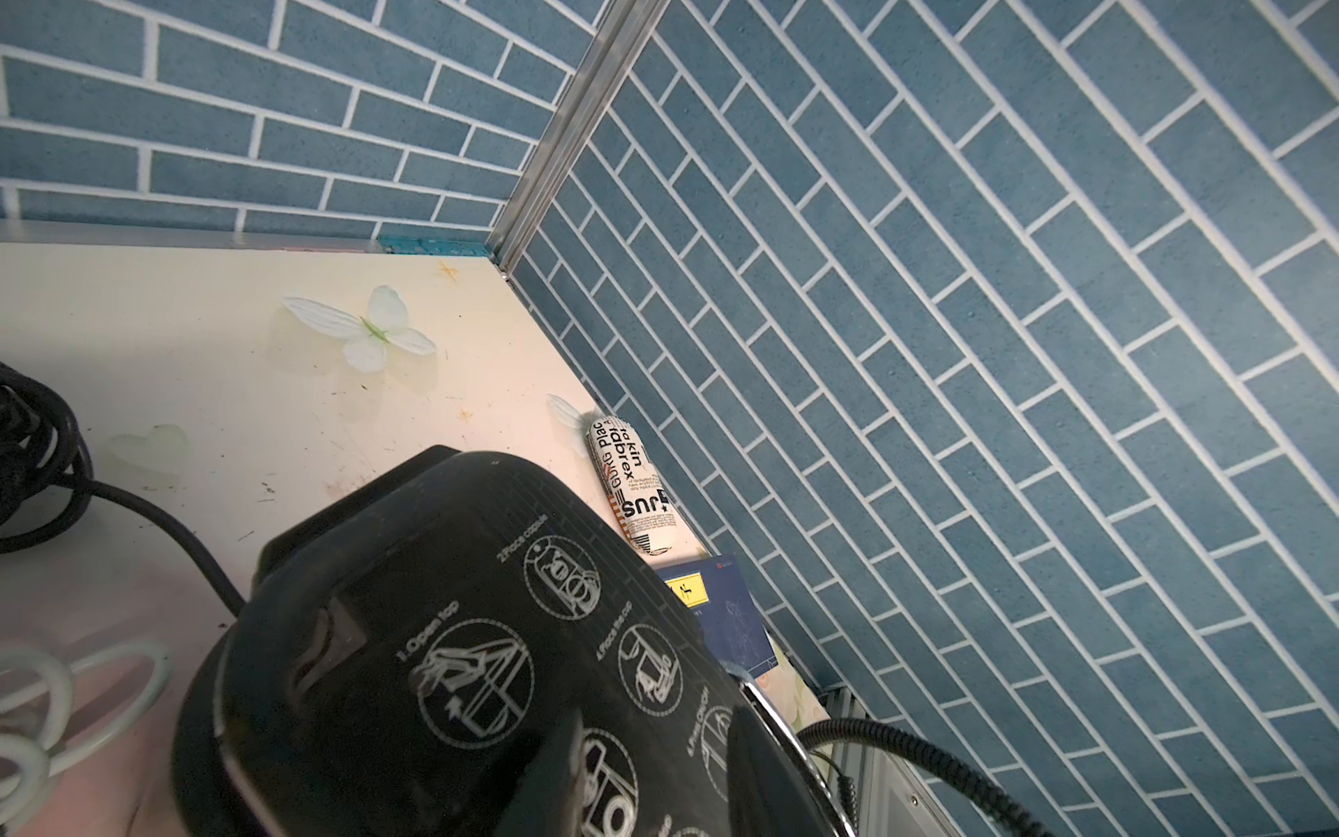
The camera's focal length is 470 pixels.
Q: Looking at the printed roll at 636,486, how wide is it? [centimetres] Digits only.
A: 6.2
